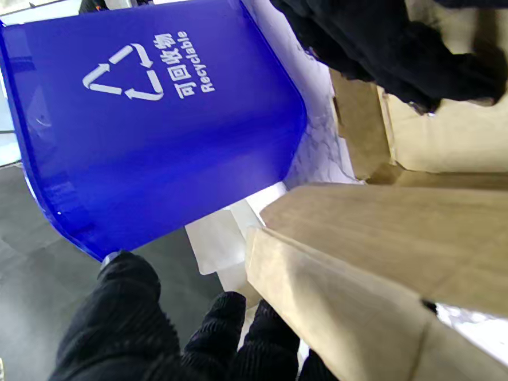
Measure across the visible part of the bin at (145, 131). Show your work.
Actual size ≈ 24.7 cm
Edge pixels: (19, 146), (291, 79)
Apparent size = √((291 − 19)² + (146 − 79)²) = 280 px
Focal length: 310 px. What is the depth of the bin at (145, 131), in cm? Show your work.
Depth = focal length × actual size ÷ apparent size = 310 × 24.7 ÷ 280 = 27.3 cm
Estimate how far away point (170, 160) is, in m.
0.27
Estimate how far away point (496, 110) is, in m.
0.15
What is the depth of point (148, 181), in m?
0.27
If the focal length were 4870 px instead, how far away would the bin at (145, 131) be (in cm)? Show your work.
Depth = focal length × actual size ÷ apparent size = 4870 × 24.7 ÷ 280 = 429.6 cm
